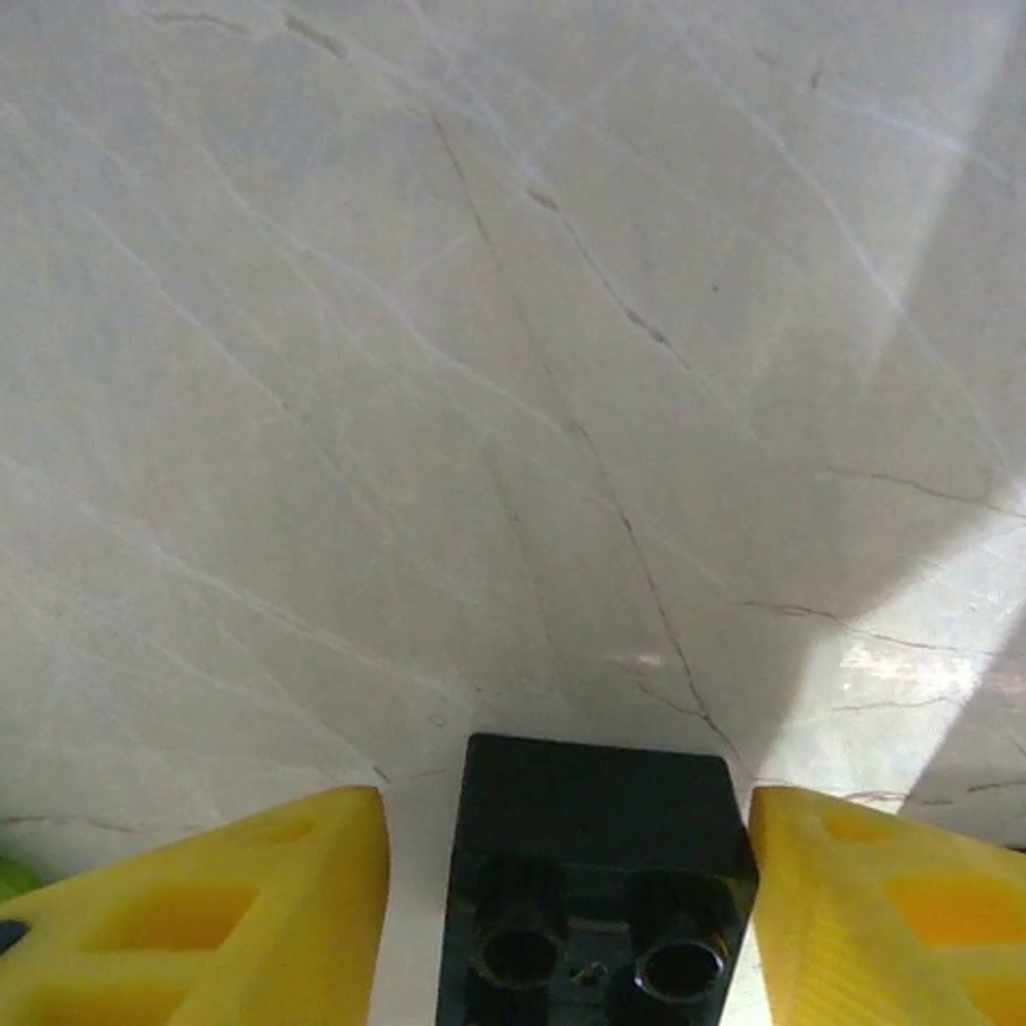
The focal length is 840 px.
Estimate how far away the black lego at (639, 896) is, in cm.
8.4
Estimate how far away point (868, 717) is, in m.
0.100
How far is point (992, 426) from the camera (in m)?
0.086
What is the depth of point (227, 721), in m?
0.099
